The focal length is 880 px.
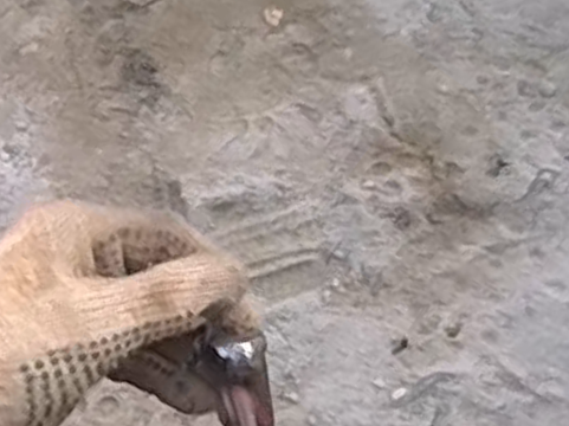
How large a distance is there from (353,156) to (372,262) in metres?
0.110

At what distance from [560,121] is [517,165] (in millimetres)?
67

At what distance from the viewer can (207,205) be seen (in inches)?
31.70

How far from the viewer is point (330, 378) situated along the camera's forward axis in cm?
73.3

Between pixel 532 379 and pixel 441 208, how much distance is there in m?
0.174

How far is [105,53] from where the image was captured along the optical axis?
0.904 meters

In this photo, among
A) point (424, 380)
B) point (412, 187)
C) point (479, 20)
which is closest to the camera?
point (424, 380)

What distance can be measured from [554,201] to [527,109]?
10.5cm

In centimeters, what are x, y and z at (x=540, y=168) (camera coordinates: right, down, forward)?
(23.9, -4.2, 82.3)

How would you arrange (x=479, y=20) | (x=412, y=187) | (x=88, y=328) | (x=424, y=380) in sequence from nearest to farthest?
(x=88, y=328) → (x=424, y=380) → (x=412, y=187) → (x=479, y=20)

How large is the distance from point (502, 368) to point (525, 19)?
1.246ft

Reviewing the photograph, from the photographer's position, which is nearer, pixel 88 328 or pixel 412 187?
pixel 88 328

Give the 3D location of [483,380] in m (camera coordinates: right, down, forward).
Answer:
(0.165, 0.138, 0.737)

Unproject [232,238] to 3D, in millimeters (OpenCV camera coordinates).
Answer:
(-46, 22, 794)

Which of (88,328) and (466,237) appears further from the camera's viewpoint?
(466,237)

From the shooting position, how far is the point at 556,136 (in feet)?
2.763

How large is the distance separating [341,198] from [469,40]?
23.6 centimetres

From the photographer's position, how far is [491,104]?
867 millimetres

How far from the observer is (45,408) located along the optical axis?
1.010 ft

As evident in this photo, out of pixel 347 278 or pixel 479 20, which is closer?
pixel 347 278

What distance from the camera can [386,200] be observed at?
81.5cm

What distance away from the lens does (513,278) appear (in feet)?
2.564

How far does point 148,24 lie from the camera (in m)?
0.928
